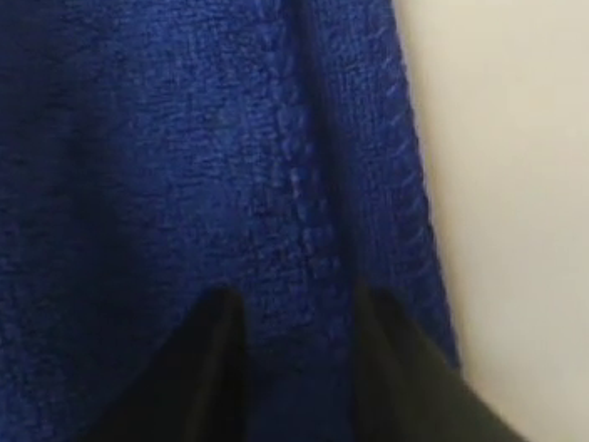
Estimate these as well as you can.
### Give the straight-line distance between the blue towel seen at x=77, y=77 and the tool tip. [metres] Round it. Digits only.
0.06

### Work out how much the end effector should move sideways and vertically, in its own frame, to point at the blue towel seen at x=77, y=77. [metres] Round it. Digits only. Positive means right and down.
[-0.04, -0.03]

